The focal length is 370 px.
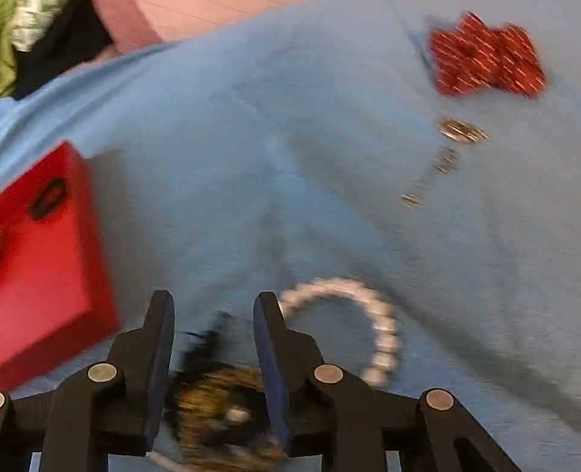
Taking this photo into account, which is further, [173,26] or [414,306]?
[173,26]

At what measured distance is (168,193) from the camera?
29.0 centimetres

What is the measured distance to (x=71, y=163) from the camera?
12.39 inches

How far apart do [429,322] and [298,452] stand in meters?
0.12

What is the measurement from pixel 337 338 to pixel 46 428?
0.15 m

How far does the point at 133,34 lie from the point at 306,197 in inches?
18.00

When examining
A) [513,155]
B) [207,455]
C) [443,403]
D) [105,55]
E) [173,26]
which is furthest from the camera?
[105,55]

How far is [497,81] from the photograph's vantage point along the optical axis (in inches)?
8.77

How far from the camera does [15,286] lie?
0.28 metres

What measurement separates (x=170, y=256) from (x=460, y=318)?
0.635ft

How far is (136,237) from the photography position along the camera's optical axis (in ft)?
0.90

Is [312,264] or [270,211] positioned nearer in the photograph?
[312,264]

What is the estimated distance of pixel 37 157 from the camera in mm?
412

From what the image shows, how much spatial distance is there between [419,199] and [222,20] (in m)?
0.42

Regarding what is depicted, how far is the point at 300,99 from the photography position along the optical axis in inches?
11.85

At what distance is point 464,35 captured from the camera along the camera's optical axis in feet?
0.77

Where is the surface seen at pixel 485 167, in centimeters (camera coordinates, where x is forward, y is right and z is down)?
(21.2, 12.7, -4.0)

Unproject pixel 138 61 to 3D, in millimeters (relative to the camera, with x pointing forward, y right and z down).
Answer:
(479, -220, -263)

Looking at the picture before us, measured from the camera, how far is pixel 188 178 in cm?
29.3

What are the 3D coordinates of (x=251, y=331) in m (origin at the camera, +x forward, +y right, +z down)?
(0.207, -0.021, 0.054)

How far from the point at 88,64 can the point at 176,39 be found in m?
0.20

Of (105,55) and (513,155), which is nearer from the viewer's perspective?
(513,155)

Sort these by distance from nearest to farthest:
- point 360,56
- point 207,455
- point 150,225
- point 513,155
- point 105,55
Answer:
point 207,455
point 513,155
point 150,225
point 360,56
point 105,55
